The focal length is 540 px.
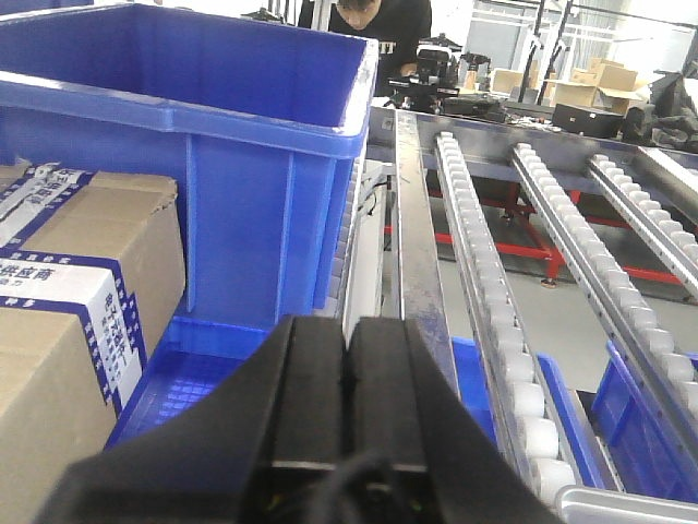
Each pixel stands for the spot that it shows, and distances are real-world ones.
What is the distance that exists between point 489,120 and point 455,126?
0.072 metres

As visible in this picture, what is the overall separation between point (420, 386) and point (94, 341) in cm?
22.8

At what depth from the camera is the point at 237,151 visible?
33.4cm

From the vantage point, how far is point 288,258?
14.91 inches

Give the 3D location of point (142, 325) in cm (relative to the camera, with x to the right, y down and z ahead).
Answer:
(-11.9, 5.4, 33.3)

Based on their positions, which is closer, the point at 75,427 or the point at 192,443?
the point at 192,443

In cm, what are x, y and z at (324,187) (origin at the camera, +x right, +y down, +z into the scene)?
(-0.7, -3.2, 34.3)

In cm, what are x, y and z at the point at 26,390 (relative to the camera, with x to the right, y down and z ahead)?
(-12.4, 6.1, 21.8)

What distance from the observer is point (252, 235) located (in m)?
0.368

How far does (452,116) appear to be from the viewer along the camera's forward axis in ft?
3.404

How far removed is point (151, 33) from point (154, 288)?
21.08 inches

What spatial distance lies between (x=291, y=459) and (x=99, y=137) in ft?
1.061

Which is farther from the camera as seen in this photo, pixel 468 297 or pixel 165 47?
pixel 165 47

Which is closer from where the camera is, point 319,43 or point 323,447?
point 323,447

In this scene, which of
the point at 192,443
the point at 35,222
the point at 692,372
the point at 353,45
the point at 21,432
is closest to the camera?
the point at 192,443

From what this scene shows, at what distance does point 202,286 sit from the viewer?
396 millimetres

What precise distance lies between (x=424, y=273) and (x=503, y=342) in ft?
0.301

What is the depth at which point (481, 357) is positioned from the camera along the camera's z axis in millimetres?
496

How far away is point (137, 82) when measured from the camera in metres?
0.763

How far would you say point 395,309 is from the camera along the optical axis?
0.463 meters

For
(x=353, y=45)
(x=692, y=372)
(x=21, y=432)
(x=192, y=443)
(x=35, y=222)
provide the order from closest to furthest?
(x=192, y=443), (x=21, y=432), (x=35, y=222), (x=692, y=372), (x=353, y=45)

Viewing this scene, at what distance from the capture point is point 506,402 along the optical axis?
0.413 meters

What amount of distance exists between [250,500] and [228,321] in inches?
14.70
